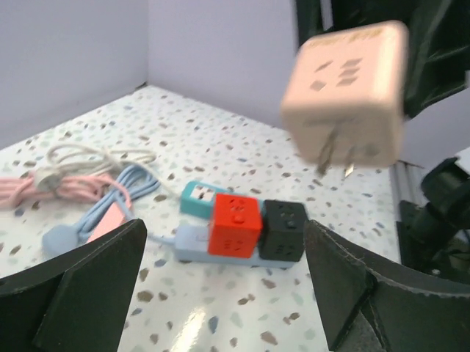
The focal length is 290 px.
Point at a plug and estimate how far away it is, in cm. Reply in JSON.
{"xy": [341, 106], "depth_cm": 13.2}
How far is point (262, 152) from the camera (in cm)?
66.2
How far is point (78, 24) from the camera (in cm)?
58.6
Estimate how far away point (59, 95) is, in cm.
60.7
